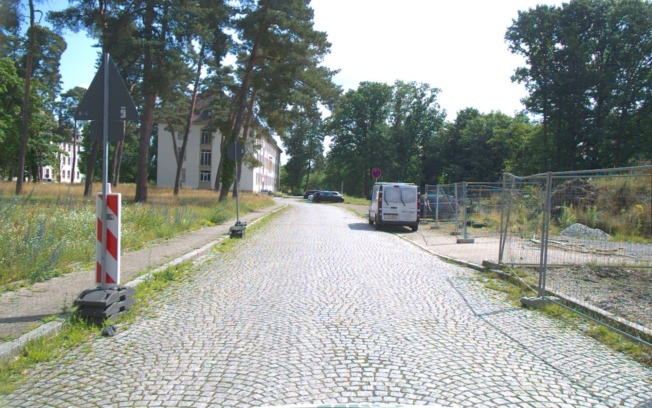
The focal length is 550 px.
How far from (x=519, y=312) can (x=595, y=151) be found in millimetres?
70467

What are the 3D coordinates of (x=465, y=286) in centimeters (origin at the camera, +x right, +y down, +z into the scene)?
(238, 145, 971)

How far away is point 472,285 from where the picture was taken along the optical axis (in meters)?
9.92

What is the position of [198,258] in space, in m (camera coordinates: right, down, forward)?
(-2.99, 1.24, 12.30)

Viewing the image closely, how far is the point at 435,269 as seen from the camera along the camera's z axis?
11.7 m

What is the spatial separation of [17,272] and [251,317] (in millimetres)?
3570

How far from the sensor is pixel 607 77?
7008 cm

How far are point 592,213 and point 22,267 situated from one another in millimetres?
22255

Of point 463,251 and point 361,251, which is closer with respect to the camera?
point 361,251

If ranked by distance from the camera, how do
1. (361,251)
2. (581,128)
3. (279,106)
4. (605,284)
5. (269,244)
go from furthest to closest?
(581,128) → (279,106) → (269,244) → (361,251) → (605,284)

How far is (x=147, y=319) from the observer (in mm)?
6341

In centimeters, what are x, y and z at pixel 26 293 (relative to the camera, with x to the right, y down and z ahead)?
(-396, 116, 713)

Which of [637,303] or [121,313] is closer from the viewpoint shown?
[121,313]

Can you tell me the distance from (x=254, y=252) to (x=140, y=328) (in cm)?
772

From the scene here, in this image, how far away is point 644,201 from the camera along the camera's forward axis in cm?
2386

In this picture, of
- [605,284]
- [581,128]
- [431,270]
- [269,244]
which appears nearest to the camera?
[605,284]

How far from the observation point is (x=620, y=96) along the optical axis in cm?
6573

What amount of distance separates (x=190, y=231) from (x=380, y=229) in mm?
8715

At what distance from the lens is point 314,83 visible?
36629 mm

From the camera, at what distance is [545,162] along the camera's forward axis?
78.7 metres

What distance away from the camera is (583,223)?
23929 mm

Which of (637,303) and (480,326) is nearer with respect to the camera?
(480,326)

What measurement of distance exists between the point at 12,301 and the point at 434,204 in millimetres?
22110
